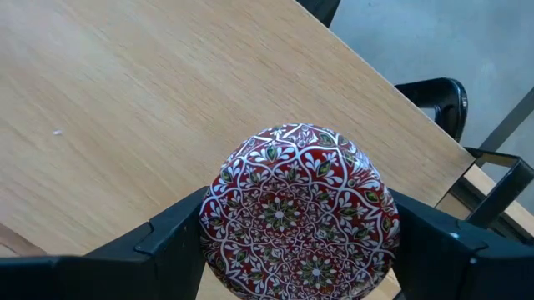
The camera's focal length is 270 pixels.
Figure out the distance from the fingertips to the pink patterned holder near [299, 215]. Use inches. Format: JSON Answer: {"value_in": 1.2}
